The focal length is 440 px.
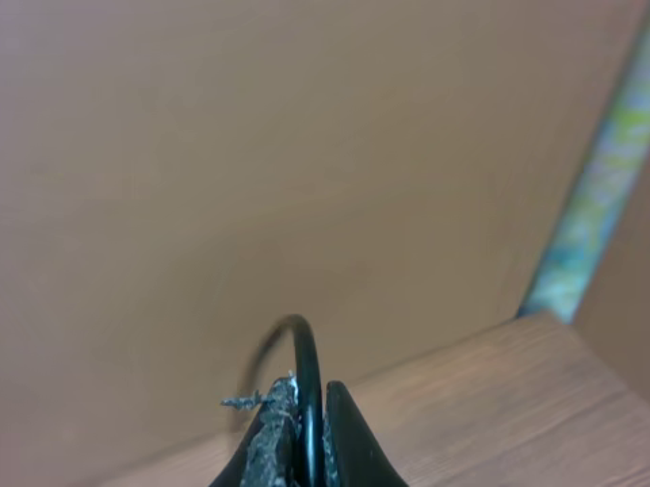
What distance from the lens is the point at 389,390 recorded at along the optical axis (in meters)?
0.649

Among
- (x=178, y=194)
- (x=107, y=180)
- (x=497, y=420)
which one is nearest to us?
(x=107, y=180)

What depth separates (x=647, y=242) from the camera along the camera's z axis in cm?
56.7

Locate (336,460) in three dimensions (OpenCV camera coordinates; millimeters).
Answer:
(2, 31, 62)

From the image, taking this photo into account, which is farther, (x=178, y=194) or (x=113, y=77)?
(x=178, y=194)

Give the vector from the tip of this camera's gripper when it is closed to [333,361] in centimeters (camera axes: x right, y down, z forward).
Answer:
(1.3, 13.1, 51.9)

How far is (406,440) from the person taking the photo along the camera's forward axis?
1.941ft

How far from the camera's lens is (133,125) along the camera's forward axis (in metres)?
0.325

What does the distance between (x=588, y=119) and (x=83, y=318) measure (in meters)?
0.591

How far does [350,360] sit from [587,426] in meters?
0.328

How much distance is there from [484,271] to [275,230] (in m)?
0.331

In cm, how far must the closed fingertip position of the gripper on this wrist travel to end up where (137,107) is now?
29.4

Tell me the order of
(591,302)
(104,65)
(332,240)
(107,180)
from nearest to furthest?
(104,65) → (107,180) → (332,240) → (591,302)

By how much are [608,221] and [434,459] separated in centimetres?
40.4

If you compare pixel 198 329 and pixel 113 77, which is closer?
pixel 113 77

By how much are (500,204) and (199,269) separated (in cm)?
36.7

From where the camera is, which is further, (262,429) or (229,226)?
(229,226)

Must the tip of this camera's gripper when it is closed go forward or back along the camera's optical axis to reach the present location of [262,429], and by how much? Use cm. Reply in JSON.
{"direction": "back", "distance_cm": 2.5}

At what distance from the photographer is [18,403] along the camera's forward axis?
452mm

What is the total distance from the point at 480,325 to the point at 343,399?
68.0cm

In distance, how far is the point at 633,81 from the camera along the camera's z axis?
50.1 centimetres

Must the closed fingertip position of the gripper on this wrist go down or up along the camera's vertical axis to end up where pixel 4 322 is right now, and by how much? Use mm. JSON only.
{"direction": "down", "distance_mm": 37}

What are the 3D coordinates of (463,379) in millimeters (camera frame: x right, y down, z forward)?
(206, 202, 654)

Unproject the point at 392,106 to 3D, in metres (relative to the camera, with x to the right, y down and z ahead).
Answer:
(0.061, -0.125, 0.398)

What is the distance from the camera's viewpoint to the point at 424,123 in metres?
0.424

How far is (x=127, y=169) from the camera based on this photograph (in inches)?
13.57

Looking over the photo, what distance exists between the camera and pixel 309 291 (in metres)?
0.510
